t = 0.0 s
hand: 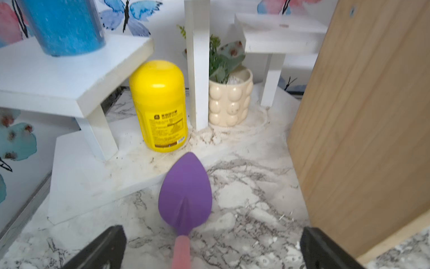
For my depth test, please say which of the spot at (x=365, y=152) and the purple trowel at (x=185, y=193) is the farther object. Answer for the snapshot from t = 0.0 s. the purple trowel at (x=185, y=193)
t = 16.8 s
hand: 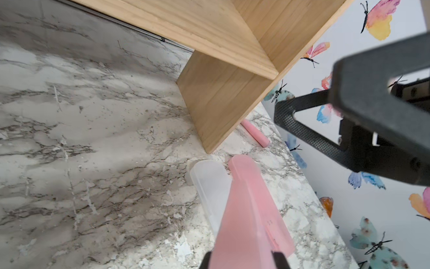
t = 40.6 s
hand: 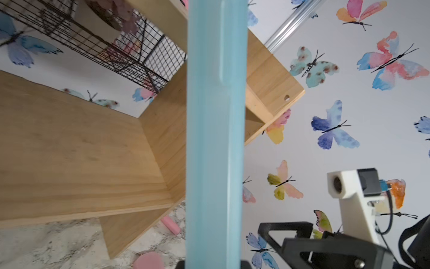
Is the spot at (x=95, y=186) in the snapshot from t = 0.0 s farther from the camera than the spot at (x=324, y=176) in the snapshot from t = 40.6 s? nope
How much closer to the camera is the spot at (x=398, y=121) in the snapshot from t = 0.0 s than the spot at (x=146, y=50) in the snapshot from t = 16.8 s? 42.4 centimeters
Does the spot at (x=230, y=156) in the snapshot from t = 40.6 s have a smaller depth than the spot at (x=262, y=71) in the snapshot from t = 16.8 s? yep
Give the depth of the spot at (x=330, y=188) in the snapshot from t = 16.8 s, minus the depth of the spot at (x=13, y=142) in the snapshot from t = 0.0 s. 35.9 centimeters
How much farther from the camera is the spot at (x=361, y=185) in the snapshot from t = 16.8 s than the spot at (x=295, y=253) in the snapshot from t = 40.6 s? 40.7 centimeters
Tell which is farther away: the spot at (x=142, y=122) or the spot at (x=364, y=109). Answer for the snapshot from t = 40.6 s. the spot at (x=364, y=109)
